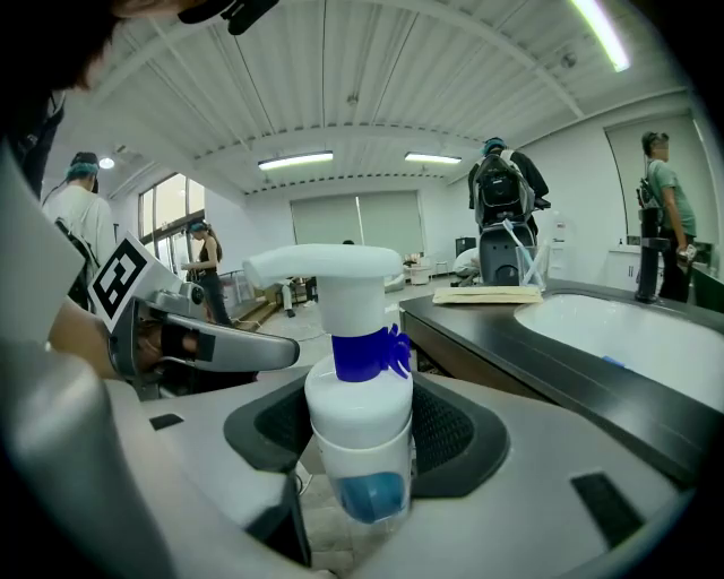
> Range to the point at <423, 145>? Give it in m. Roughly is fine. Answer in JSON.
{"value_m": 2.6}
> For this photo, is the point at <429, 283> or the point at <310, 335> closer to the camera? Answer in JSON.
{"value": "point at <310, 335>"}
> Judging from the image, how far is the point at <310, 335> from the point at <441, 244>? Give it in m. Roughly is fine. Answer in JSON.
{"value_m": 4.2}
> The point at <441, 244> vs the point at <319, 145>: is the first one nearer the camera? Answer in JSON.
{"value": false}
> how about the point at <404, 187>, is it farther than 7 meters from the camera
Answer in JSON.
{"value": false}
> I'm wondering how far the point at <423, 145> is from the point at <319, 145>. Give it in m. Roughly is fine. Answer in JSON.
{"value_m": 1.9}
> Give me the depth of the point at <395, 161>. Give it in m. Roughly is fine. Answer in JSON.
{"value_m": 3.2}
